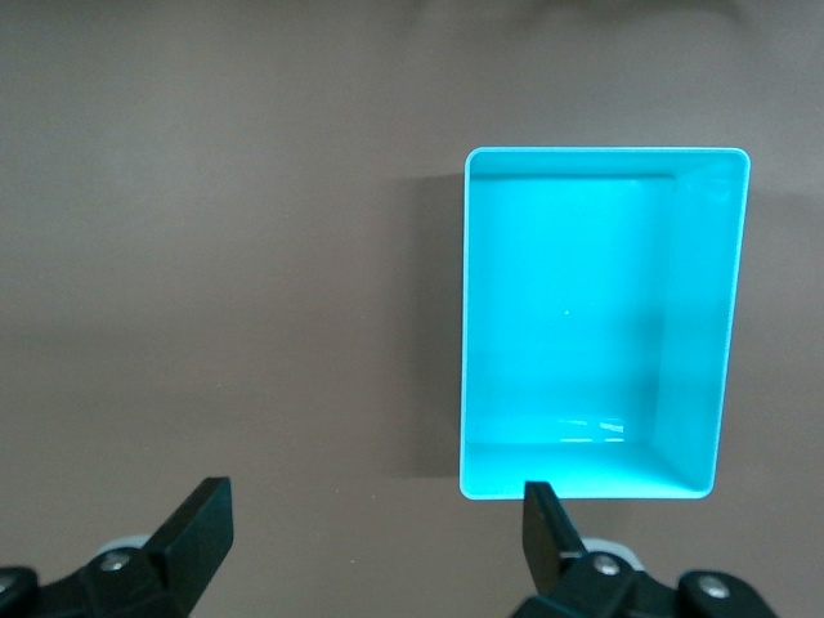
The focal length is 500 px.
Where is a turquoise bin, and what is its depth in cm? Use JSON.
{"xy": [601, 251], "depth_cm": 52.5}
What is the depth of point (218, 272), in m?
0.53
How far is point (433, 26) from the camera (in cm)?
49.1
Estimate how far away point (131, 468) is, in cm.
57.2
